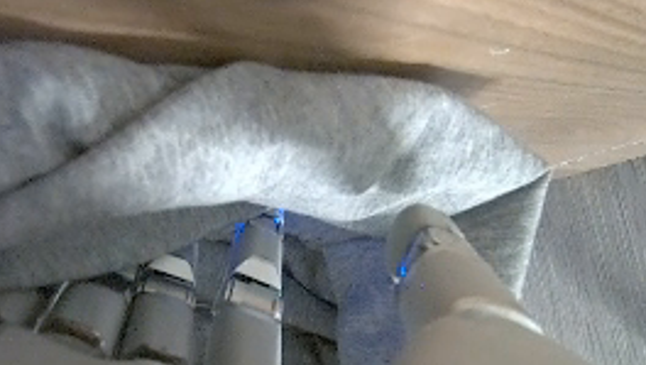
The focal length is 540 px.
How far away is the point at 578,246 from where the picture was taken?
6.368 feet

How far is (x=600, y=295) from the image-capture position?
6.240ft

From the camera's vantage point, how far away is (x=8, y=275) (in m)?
0.085

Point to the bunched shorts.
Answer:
[72, 167]

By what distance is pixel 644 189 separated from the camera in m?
1.841
